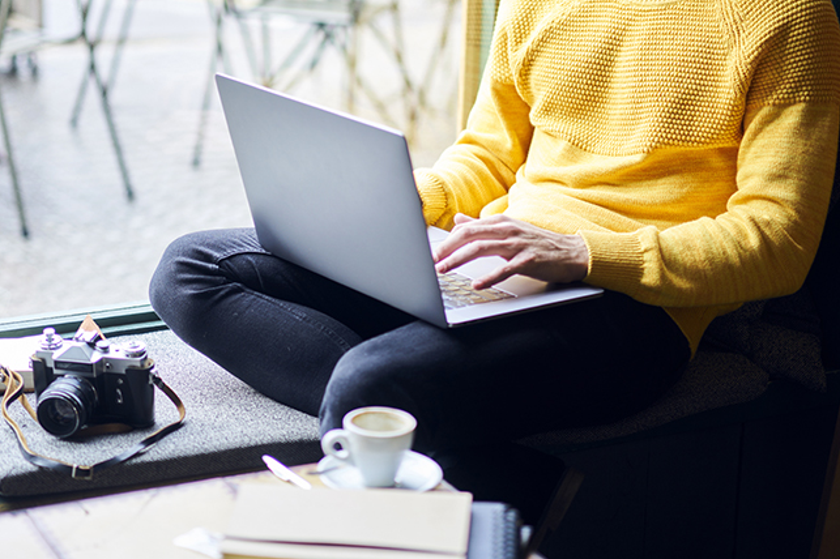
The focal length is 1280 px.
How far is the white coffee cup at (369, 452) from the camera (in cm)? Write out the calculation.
Endpoints: (321, 443), (412, 443)
Actual size ≈ 8.7 cm
Size in the image = 412 − 321 = 91 px
Distance from the camera = focal length × actual size ÷ size in the image = 1280 × 8.7 ÷ 91 = 122.4 cm
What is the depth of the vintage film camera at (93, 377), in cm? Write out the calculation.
Endpoints: (34, 384), (154, 385)
Actual size ≈ 16.2 cm
Size in the image = √((154 − 34)² + (385 − 384)²) = 120 px
Distance from the camera = focal length × actual size ÷ size in the image = 1280 × 16.2 ÷ 120 = 172.8 cm
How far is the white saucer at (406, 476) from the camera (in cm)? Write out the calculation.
Endpoints: (316, 467), (442, 471)
Actual size ≈ 12.4 cm
Size in the image = √((442 − 316)² + (471 − 467)²) = 126 px
Distance from the camera = focal length × actual size ÷ size in the image = 1280 × 12.4 ÷ 126 = 126.0 cm
